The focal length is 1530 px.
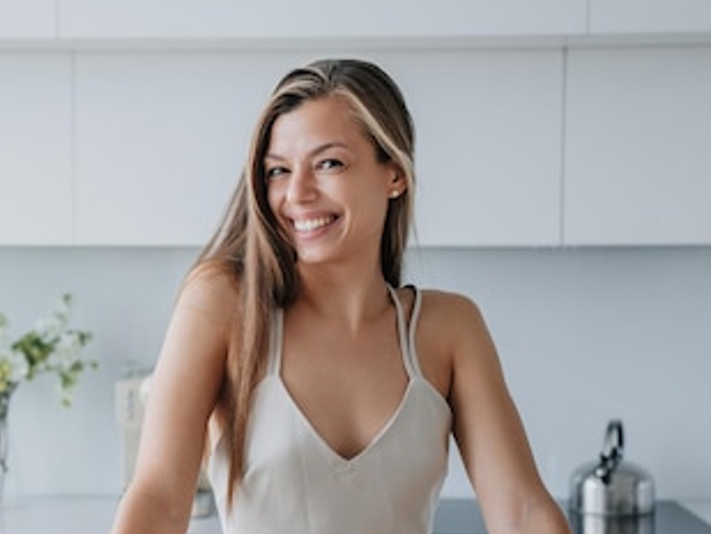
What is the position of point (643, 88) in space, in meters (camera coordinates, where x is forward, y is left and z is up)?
(3.05, -0.55, 0.34)

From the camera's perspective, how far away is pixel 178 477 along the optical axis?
175cm

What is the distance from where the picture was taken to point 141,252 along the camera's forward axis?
3.35 meters

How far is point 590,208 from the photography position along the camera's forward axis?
3.04 m

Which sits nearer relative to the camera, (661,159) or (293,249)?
(293,249)

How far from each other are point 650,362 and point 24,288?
1.38m

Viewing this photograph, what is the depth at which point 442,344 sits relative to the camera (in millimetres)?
1925

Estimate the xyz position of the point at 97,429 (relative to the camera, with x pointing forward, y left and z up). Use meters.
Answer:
(3.35, 0.57, -0.36)

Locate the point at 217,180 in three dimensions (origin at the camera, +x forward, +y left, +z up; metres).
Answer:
(3.02, 0.27, 0.17)

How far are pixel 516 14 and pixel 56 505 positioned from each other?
138 cm

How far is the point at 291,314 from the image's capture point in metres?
1.90

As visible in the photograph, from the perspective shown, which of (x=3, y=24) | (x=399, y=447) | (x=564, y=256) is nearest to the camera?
(x=399, y=447)

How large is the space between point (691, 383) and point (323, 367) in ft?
5.56

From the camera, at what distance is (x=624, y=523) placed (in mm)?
3018

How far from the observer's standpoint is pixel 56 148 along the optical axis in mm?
3001

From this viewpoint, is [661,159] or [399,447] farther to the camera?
[661,159]

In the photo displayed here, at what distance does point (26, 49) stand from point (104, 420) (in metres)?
0.85

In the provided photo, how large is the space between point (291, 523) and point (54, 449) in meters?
1.64

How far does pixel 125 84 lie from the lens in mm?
3018

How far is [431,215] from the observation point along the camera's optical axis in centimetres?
303

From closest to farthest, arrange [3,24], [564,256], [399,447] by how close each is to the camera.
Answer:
[399,447] < [3,24] < [564,256]

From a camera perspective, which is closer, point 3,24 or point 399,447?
point 399,447

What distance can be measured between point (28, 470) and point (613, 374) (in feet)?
4.27
